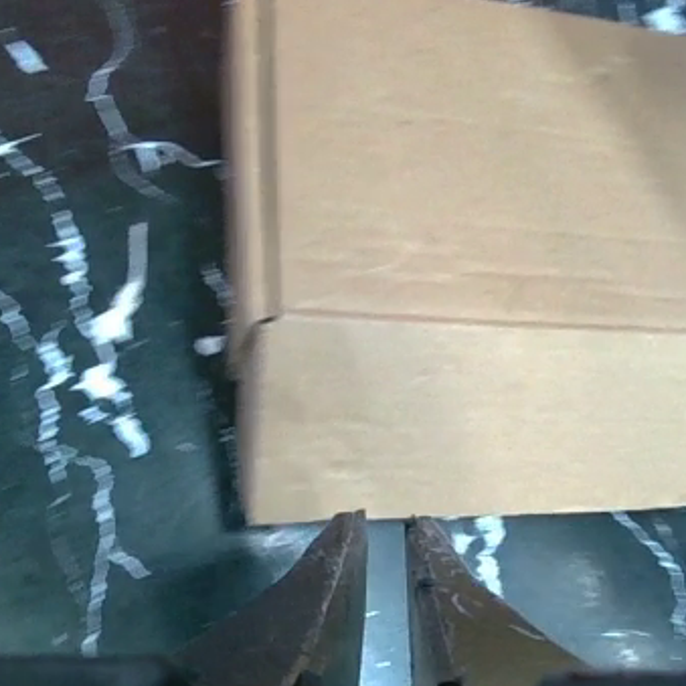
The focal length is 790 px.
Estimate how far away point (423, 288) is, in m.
0.185
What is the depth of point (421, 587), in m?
0.106
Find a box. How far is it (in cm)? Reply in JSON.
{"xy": [559, 262], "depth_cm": 19.7}
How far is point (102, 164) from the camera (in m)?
0.220
